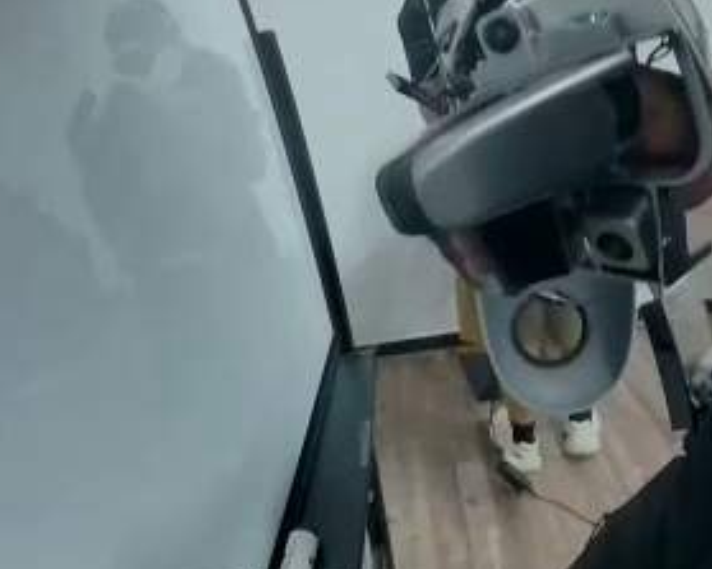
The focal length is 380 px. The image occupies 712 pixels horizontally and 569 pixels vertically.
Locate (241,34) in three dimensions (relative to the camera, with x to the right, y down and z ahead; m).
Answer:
(-0.088, -0.218, 0.308)

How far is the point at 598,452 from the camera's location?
43.97 inches

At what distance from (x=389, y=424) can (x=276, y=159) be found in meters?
1.253

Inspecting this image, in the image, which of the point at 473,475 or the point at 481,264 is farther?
the point at 473,475

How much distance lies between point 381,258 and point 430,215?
5.472 ft

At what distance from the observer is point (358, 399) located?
304 millimetres

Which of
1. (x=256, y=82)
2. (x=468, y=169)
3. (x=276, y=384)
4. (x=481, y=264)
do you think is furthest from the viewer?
(x=256, y=82)

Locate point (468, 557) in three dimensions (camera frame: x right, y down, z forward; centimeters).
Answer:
(32.8, 69.6, 85.3)

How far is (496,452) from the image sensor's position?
3.908 feet

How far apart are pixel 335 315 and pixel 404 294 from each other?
138.1 cm

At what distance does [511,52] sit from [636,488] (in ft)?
4.337

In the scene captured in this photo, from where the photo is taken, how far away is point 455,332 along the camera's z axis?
1799mm

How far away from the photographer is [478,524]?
37.25 inches

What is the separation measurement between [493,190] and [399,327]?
1752 millimetres

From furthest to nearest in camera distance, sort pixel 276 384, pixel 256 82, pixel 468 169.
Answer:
1. pixel 256 82
2. pixel 276 384
3. pixel 468 169

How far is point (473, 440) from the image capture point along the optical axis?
1.262 m

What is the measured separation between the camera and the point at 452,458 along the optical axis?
1201 mm

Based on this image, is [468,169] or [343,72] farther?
[343,72]

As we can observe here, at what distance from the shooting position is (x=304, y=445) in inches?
9.82

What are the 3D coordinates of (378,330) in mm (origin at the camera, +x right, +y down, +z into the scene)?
(112, 215, 1849)

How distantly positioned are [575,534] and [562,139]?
1173mm

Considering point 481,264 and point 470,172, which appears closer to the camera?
point 470,172

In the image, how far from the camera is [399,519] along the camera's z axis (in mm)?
996
